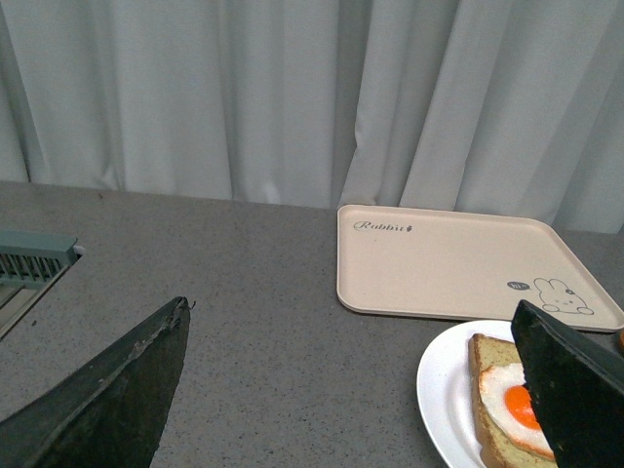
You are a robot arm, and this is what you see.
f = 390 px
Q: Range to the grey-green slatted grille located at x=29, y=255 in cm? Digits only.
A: 57.2
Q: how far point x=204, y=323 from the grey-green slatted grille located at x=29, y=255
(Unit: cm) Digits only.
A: 32.2
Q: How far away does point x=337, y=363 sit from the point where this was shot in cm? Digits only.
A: 42.1
